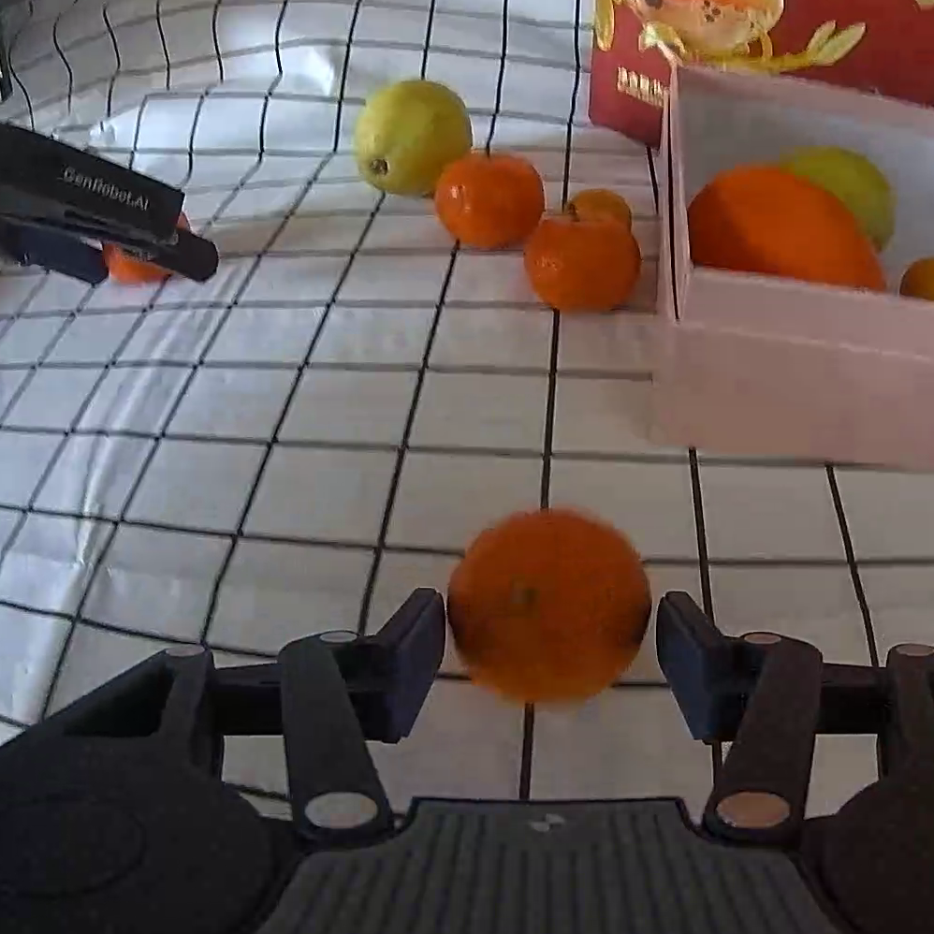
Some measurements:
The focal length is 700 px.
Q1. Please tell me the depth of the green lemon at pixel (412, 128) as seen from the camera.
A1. It's roughly 29.7cm from the lens.

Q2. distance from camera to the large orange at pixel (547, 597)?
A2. Approximately 11.9cm.

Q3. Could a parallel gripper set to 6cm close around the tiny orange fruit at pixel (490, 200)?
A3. Yep.

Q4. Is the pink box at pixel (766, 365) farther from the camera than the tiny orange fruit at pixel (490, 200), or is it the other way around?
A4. The farther one is the tiny orange fruit.

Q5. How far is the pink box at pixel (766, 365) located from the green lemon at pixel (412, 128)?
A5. Around 20.3cm, point to point.

